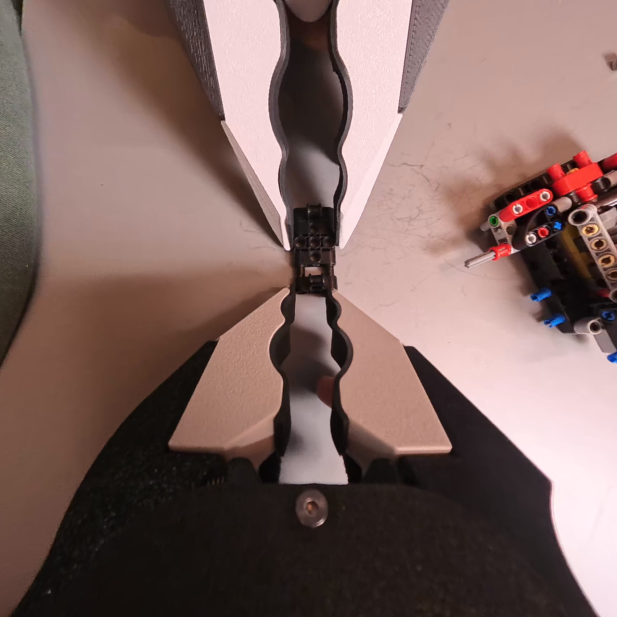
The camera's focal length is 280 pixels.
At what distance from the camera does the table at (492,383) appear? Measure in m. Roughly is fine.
0.15 metres

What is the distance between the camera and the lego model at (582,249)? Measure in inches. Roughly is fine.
5 inches

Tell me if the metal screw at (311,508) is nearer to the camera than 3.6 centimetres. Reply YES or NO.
NO

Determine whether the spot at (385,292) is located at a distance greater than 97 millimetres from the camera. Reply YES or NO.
YES

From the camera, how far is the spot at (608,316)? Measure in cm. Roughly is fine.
13 centimetres

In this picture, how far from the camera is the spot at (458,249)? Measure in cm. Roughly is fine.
16 centimetres

